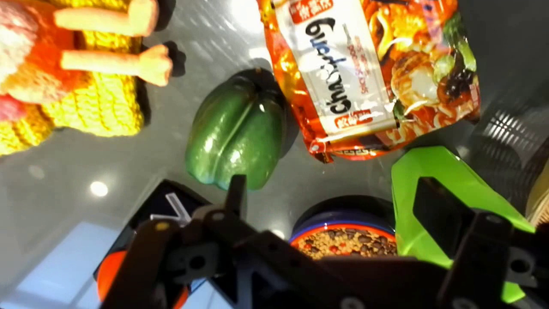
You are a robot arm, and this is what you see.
Which has the larger distance to the camera, point 534,269 or point 166,59? Tell me briefly.
=> Comparing point 166,59 and point 534,269, the more distant object is point 166,59.
I need the actual distance from point 386,234 to point 433,266, not the on-screen one. Measure in centimetres. Tell me briefly.
=> The real-world distance between point 386,234 and point 433,266 is approximately 21.0 cm.
Estimate depth: point 386,234. Measure in centimetres. Tell me briefly.
=> Measured from the camera, point 386,234 is 29.2 cm away.
Guess how far point 212,19 is from the lens. Measure in centimetres. Tell me briefly.
=> The camera sees point 212,19 at a depth of 25.8 cm.
